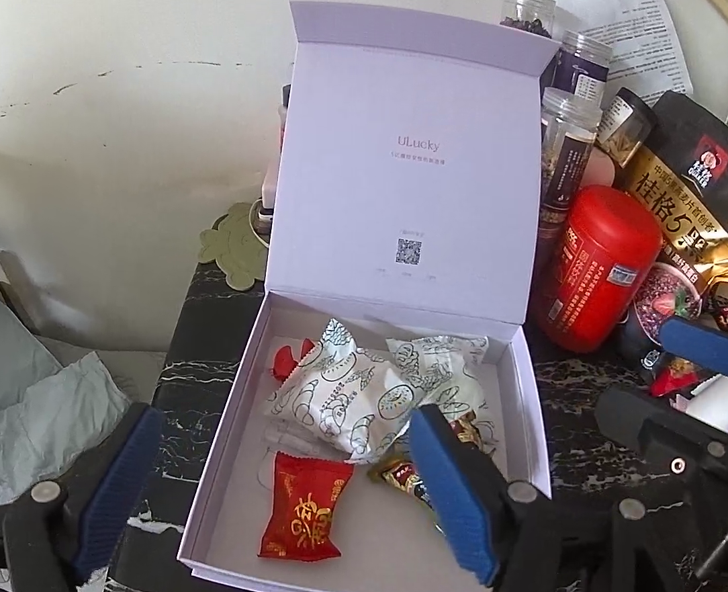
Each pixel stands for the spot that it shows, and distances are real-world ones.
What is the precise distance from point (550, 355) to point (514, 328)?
9.3 cm

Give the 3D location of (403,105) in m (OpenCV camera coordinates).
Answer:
(0.038, -0.159, 0.324)

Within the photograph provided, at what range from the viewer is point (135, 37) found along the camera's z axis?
355 mm

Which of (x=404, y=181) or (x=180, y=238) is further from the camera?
(x=180, y=238)

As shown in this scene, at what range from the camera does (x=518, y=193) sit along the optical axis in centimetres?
33.1

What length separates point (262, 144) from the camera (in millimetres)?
471

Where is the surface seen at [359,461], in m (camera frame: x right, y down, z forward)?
(0.000, 0.113, 0.268)

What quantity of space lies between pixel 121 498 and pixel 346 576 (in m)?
0.217

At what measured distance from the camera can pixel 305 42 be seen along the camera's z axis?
318 millimetres

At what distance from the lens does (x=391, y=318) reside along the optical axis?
347 millimetres

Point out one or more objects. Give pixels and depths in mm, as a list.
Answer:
- open box (367, 577): 232 mm
- red canister (602, 268): 335 mm
- dark tabletop (192, 349): 351 mm

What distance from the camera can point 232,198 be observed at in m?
0.521

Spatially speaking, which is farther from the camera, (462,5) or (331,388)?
(462,5)

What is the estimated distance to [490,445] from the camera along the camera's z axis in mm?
295

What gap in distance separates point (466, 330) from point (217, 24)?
40.8 cm

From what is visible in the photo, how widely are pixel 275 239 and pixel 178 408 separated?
0.163m

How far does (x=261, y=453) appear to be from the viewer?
28.6 cm
